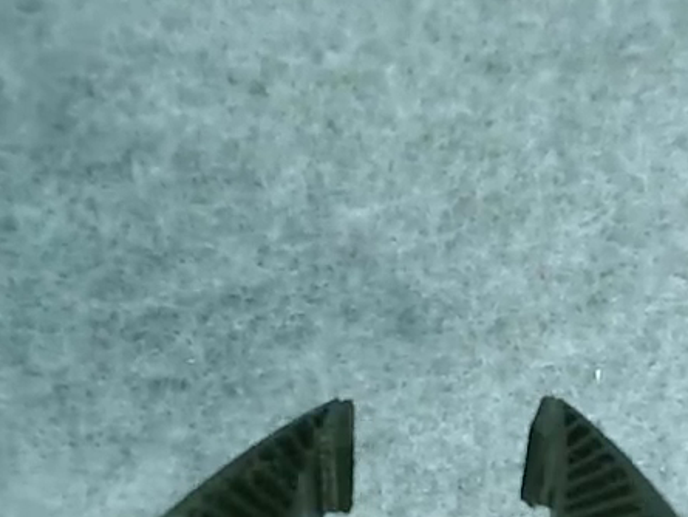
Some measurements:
[request] How far away does point <424, 228> sit from the point where this was shot?
[reply] roughly 144 millimetres
[request] From where this photo was taken, how far away is point <527, 259>?
[reply] roughly 144 millimetres
[request] Camera distance of point <79, 324>?
[reply] roughly 152 millimetres
[request] Can you tell how far point <71, 208> is from the camera?
[reply] roughly 150 millimetres
